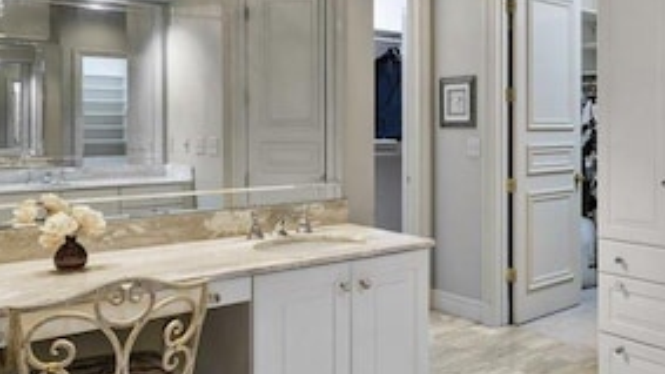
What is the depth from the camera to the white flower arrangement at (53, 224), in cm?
177.7
